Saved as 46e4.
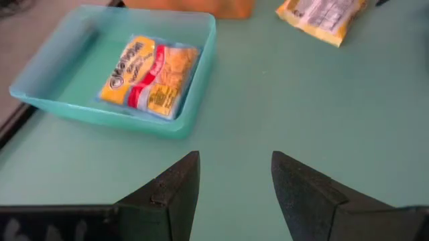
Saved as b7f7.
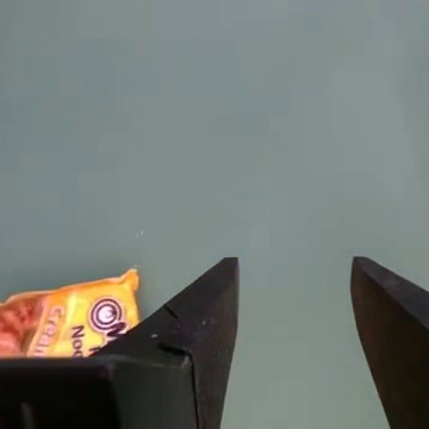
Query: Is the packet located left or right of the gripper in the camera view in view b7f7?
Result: left
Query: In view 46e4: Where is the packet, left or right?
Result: right
